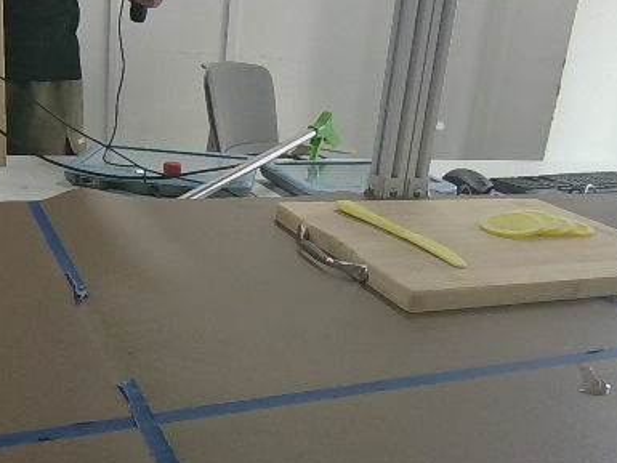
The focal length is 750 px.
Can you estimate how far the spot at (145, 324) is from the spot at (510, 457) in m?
0.230
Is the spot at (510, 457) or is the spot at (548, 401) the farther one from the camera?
spot at (548, 401)
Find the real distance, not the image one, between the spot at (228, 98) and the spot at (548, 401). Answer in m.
1.826
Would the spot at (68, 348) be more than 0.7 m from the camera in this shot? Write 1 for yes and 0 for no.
0
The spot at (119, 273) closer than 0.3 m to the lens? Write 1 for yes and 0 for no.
0
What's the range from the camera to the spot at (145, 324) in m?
0.461
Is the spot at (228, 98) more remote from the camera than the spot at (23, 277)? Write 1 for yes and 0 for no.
1
